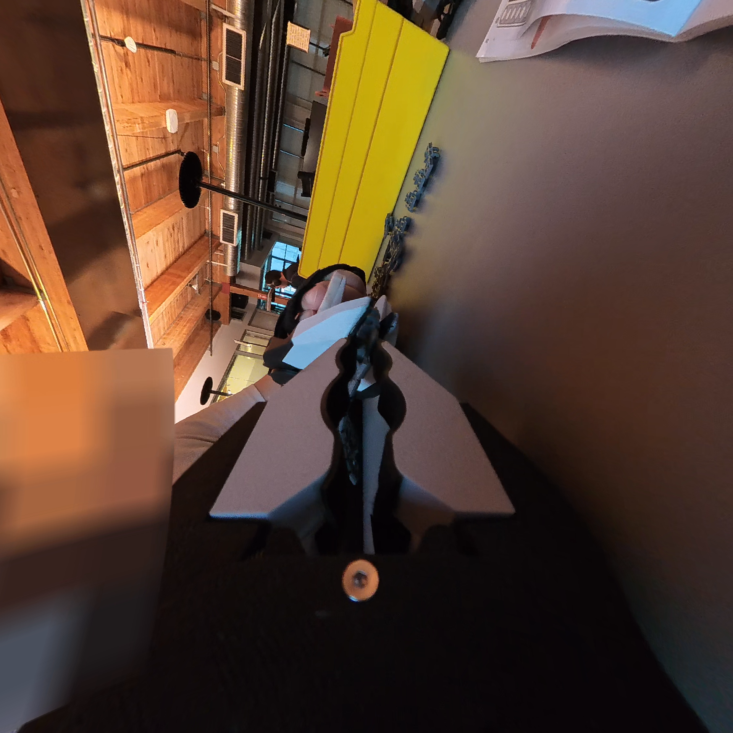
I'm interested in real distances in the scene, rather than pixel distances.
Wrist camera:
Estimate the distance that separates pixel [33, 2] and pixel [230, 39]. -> 10.7 ft
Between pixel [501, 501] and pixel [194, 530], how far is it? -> 0.2 ft
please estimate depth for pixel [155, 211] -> 14.8 ft
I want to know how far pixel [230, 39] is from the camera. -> 14.3 ft
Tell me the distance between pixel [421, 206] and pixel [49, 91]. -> 11.8 ft
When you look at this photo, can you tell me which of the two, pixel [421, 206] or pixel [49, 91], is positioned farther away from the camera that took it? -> pixel [49, 91]
